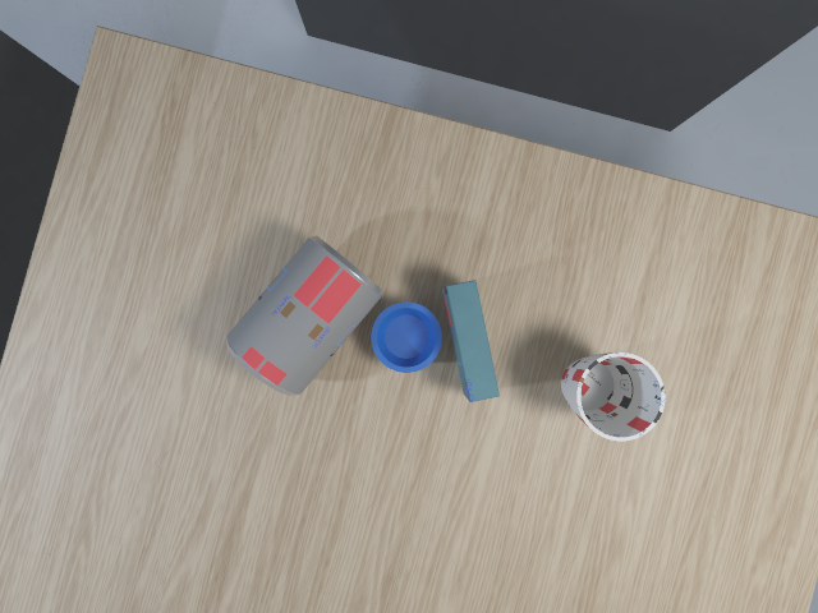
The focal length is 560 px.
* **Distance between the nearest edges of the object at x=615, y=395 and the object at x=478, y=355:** 5.3 cm
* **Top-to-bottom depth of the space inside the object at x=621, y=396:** 7.1 cm
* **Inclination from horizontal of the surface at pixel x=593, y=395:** 0 degrees
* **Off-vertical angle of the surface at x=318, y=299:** 82 degrees
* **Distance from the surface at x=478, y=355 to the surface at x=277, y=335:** 15.2 cm
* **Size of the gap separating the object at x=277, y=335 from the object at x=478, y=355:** 5.1 cm
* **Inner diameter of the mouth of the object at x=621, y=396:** 5.9 cm
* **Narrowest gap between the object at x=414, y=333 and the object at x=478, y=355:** 0.9 cm
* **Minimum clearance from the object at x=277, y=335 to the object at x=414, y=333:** 0.9 cm
